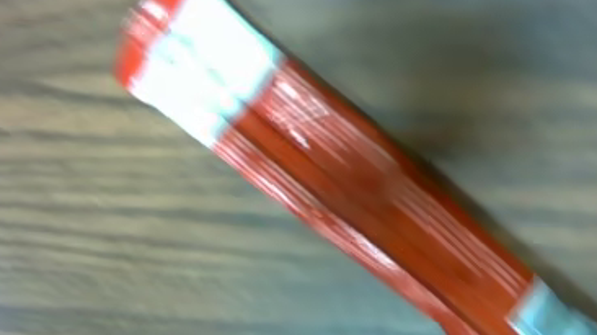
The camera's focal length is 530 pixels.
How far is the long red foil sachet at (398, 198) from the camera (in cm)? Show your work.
Actual size ~ 3.1 cm
Opposite edges: (350, 254), (428, 164)
Size in the image = sqrt((428 - 350)**2 + (254 - 164)**2) = 119 px
Depth = focal length * actual size / size in the image = 530 * 3.1 / 119 = 13.8 cm
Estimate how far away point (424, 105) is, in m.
0.127
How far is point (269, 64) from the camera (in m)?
0.131
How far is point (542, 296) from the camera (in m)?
0.133
